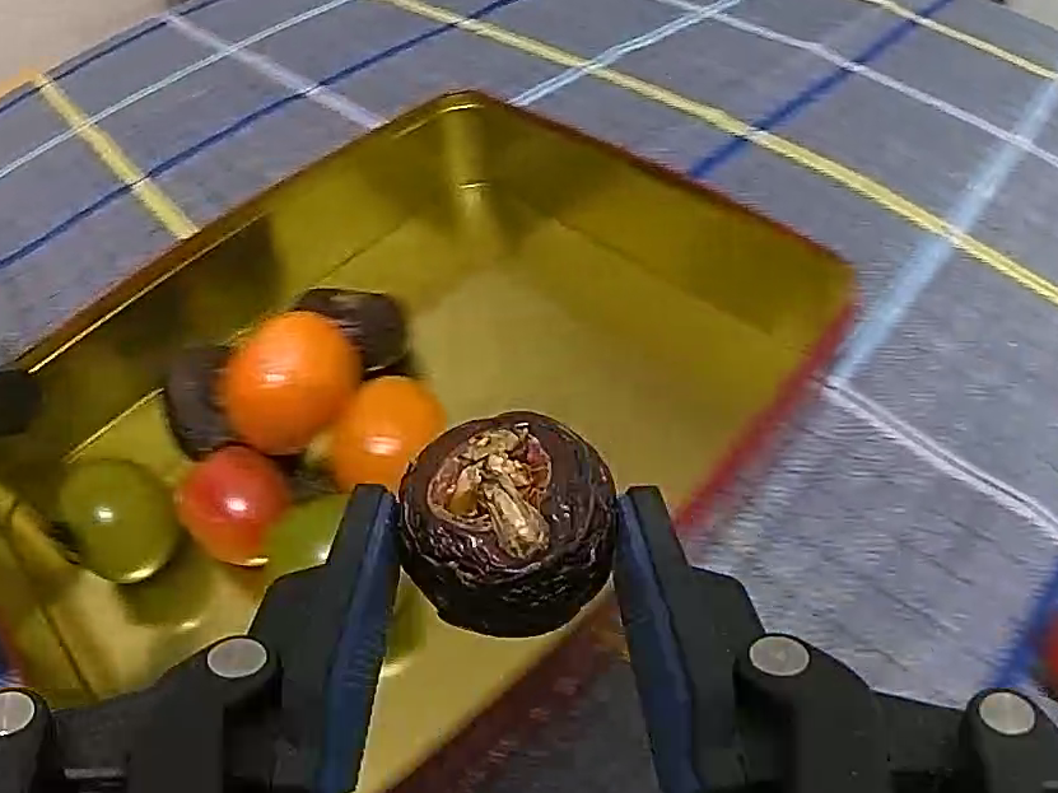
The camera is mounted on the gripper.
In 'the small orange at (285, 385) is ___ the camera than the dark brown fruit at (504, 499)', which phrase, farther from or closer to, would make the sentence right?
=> farther from
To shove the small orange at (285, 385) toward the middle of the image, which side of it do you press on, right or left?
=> left
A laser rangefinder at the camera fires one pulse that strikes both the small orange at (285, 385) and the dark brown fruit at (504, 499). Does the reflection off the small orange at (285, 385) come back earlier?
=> no
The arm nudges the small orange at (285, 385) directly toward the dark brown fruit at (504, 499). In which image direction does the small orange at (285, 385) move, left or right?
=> right
